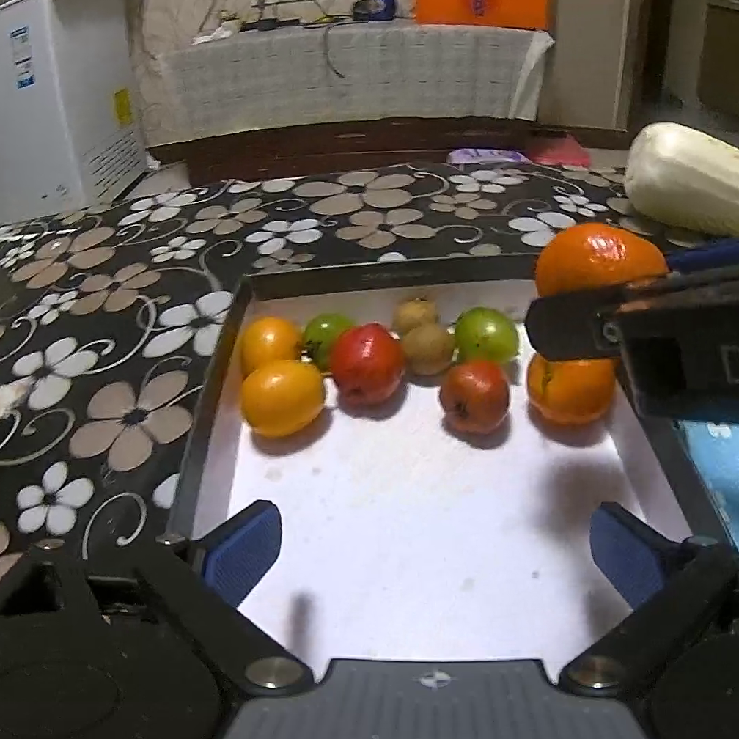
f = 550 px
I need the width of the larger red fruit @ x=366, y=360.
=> Approximately 3.3 cm.
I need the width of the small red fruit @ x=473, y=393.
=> Approximately 2.9 cm.
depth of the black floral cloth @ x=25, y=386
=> Approximately 26.6 cm.
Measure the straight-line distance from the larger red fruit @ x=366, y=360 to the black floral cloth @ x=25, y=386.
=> Approximately 22.4 cm.
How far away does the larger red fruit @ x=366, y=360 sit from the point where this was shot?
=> Approximately 23.8 cm.
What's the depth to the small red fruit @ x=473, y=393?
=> Approximately 22.5 cm.
